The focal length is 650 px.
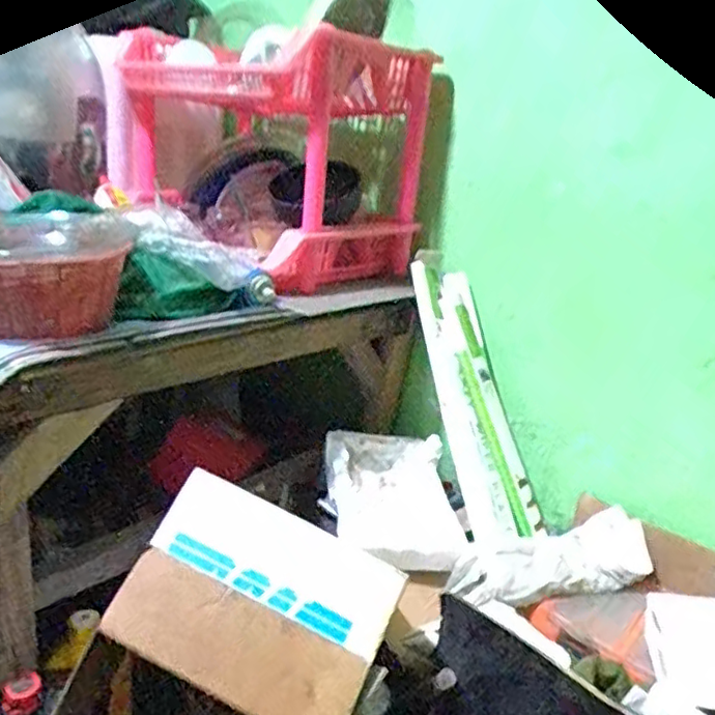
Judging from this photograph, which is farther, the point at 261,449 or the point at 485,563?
the point at 261,449

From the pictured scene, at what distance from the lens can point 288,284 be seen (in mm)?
924

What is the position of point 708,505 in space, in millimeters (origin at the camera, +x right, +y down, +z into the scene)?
(475, 200, 874)

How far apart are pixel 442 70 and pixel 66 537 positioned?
0.84 metres

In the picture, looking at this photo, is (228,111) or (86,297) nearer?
(86,297)

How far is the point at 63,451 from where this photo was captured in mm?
701

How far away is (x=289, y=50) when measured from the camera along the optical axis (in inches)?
31.53

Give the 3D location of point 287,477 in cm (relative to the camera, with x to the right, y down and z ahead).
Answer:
(-11.9, 20.4, 109.9)

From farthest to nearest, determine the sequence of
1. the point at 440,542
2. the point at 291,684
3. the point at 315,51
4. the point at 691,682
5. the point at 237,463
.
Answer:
the point at 237,463, the point at 440,542, the point at 315,51, the point at 691,682, the point at 291,684

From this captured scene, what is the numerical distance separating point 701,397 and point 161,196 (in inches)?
35.16

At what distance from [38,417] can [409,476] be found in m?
0.58

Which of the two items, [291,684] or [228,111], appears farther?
[228,111]

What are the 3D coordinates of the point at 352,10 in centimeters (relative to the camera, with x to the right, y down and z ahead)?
(-0.6, -45.1, 84.0)

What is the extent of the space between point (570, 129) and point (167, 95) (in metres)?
0.60

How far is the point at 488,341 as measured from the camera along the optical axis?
1.04 m

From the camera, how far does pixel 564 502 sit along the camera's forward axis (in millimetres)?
1024

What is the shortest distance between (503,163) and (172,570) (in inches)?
29.69

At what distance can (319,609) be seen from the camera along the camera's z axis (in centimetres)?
67.8

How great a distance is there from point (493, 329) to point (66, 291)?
63.7 centimetres

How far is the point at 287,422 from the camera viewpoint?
3.465 ft

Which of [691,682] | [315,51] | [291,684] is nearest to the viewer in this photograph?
[291,684]

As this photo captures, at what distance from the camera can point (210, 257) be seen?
31.20 inches

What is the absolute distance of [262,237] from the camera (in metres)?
1.01
